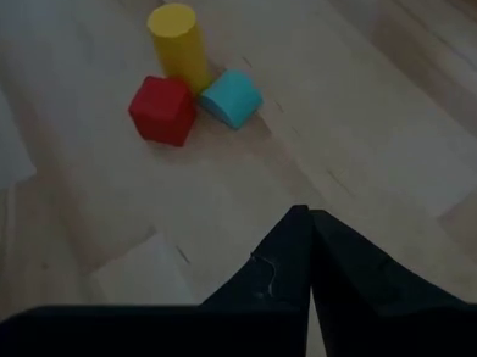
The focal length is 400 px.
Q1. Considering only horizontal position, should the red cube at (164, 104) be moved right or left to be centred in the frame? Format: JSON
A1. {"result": "right"}

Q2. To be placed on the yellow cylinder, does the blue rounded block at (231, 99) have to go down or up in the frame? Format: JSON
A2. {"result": "up"}

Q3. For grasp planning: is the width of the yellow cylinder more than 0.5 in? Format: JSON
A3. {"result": true}

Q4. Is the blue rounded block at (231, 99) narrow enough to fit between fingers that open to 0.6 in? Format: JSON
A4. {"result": false}

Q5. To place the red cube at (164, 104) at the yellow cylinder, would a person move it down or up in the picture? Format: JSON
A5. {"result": "up"}

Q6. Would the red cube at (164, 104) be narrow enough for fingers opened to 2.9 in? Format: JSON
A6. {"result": true}

